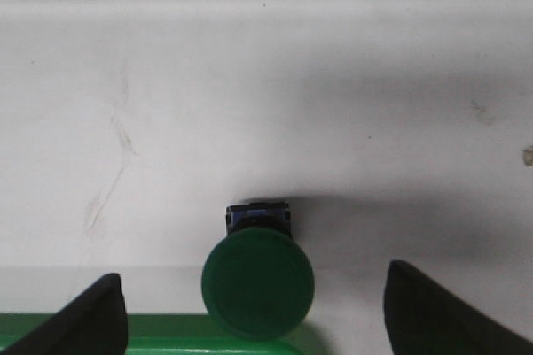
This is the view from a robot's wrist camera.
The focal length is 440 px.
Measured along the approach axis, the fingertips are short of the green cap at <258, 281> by 2.9 centimeters.
